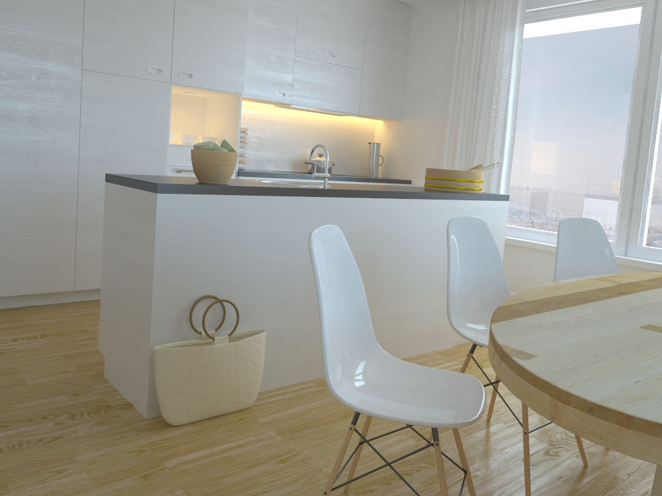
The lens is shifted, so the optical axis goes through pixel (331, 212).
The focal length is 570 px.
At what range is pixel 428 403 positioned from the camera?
156 cm

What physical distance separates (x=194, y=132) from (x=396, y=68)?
2169mm

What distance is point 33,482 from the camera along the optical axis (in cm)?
182

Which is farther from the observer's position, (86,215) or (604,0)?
(604,0)

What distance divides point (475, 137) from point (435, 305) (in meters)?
2.17

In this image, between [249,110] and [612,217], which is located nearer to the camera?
[612,217]

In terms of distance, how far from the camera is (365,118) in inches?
239

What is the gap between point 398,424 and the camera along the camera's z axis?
2416 millimetres

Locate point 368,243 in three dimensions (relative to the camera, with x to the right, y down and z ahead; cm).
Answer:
(19, 16, 298)

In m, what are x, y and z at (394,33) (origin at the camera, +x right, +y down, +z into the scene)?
(0.63, -1.77, 5.67)

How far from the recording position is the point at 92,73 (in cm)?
372

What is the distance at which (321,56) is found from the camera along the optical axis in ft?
16.8

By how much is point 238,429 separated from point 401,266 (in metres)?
1.30

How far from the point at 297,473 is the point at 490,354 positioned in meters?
1.02

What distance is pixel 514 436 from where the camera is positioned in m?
2.38

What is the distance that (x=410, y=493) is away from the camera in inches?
75.3

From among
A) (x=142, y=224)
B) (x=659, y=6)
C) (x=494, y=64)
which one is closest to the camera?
(x=142, y=224)

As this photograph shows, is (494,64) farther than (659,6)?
Yes

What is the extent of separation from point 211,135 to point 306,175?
87 cm

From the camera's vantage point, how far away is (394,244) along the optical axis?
3105 mm

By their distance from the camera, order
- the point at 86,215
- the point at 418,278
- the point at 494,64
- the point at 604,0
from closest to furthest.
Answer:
the point at 418,278, the point at 86,215, the point at 604,0, the point at 494,64

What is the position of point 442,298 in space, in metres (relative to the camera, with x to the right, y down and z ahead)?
(0.67, 0.52, 3.43)

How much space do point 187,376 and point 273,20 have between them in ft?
11.1
